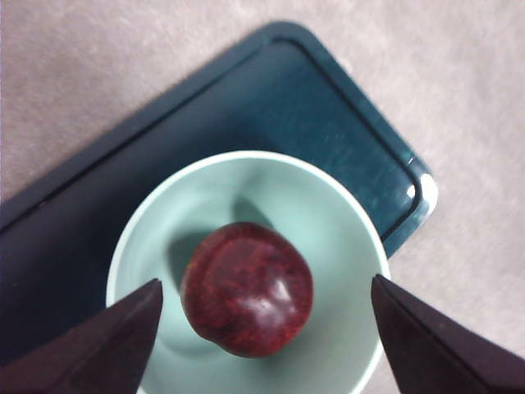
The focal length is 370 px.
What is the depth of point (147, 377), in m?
0.158
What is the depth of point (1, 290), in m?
0.184
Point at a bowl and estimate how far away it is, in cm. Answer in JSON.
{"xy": [274, 190], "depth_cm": 19.8}
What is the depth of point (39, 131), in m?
0.205
